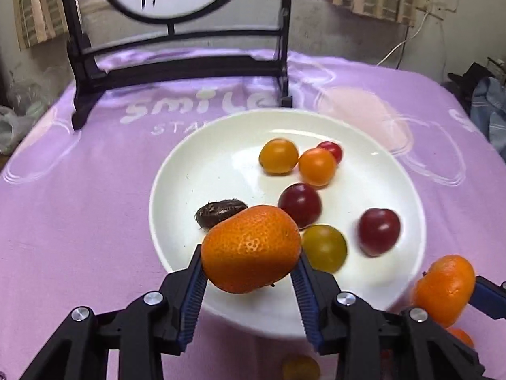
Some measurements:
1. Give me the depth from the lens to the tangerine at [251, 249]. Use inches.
3.6 inches
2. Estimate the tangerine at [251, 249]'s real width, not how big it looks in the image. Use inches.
1.7 inches
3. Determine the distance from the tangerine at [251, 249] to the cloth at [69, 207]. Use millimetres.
245 millimetres
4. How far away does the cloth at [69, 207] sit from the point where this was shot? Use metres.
0.229 metres
